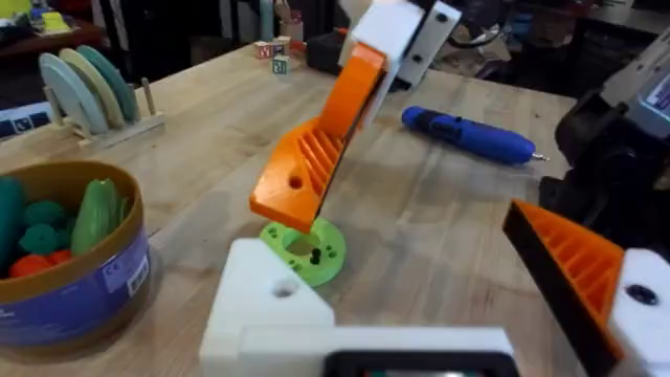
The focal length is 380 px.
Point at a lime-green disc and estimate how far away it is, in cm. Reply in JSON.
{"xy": [317, 266], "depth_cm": 35.7}
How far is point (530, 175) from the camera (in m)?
0.558
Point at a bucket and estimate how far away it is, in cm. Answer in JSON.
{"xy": [68, 304], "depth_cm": 25.3}
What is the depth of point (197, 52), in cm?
231.4
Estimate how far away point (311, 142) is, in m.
0.217
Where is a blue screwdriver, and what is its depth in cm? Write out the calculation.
Position in the image: (494, 142)
Edges: (402, 118), (547, 158)
Span in the image = sqrt((547 - 402)^2 + (158 - 118)^2) = 150 px
Physical span: about 23.4 cm
Depth = focal length * physical span / span in the image = 380 * 23.4 / 150 = 59.3 cm
